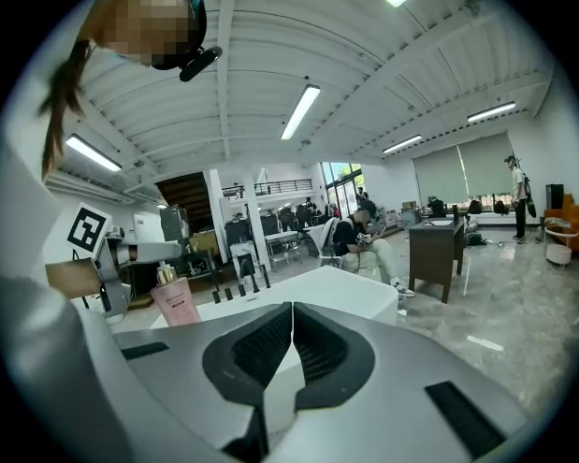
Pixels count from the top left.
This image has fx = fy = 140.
Report the depth value at pixel x=419, y=249. Roughly is fine. -> Around 4 ft
please estimate depth for pixel x=309, y=182
Roughly is fine. -> Around 17 ft
Give me the depth of pixel x=307, y=255. Roughly is fine. -> Around 13 ft
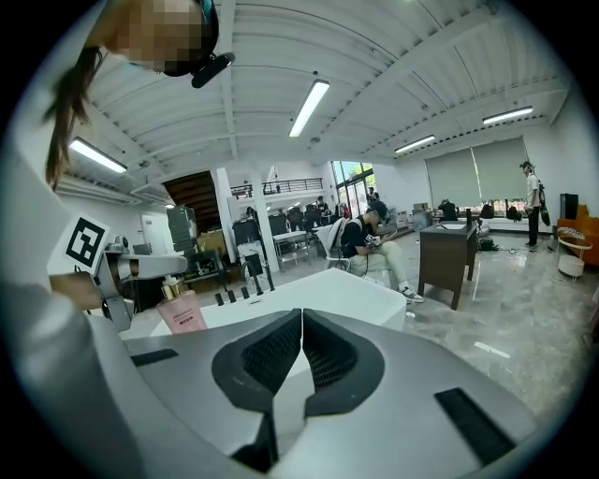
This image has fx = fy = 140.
Report the depth value at pixel x=289, y=234. Roughly is fine. -> Around 11 ft
please estimate depth for pixel x=261, y=114
Roughly is fine. -> Around 6 ft
Give me the depth of pixel x=216, y=166. Roughly is fine. -> Around 8 ft
